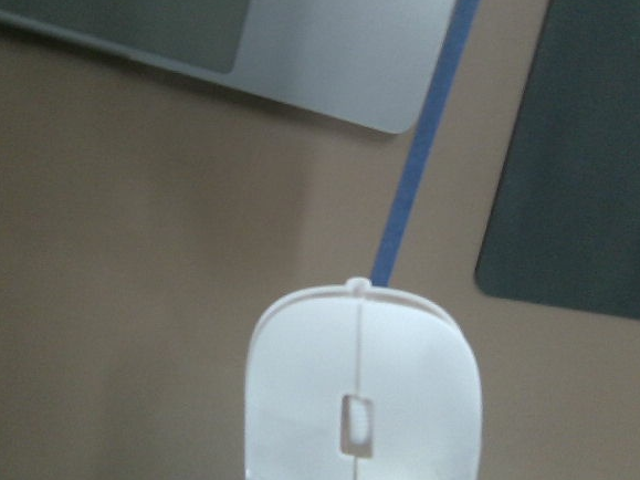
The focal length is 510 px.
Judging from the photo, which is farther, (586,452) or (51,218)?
(586,452)

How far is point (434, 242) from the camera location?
0.252 m

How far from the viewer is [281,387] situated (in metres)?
0.147

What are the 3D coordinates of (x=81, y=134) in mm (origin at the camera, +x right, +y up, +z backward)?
(-104, 46, -222)

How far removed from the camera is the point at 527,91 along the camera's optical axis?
0.802 feet

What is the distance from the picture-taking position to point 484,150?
0.811 feet

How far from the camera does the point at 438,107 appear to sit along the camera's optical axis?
24.0 centimetres

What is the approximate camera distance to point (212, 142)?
230 millimetres

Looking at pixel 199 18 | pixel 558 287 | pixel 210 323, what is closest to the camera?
pixel 199 18

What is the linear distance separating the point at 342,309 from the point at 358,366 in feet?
0.055

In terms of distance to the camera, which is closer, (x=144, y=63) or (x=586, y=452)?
(x=144, y=63)

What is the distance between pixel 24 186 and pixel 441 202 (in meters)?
0.190

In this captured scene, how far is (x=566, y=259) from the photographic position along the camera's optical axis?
0.264 metres

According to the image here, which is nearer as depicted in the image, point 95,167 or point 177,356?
point 95,167

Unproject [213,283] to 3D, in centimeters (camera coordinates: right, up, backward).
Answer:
(-5.0, -2.1, -24.2)

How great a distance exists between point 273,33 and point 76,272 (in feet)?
0.454

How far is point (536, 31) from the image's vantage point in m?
0.240

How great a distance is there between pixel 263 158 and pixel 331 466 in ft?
0.453

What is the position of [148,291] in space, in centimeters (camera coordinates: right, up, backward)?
(-8.0, -2.4, -23.9)

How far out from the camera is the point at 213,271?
0.241 meters

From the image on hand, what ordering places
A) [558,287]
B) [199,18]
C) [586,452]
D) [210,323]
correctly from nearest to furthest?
[199,18], [210,323], [558,287], [586,452]

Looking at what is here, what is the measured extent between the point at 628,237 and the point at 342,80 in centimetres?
16.9

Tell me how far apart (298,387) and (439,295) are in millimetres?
130
